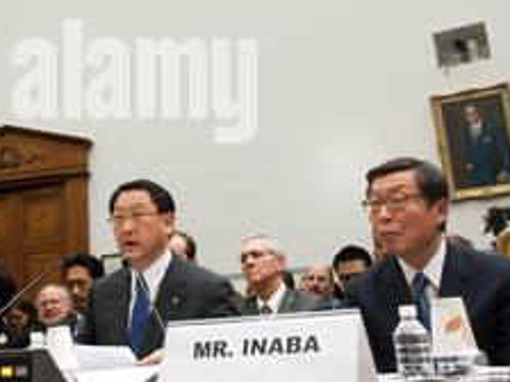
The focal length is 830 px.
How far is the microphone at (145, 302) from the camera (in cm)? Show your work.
Edges: (128, 262), (130, 343)
Actual span across the line of sight ≈ 30.4 cm
Span in pixels = √((130 - 128)² + (343 - 262)²) = 81 px
Distance from the camera = focal length × actual span / span in pixels = 830 × 30.4 / 81 = 311.5 cm
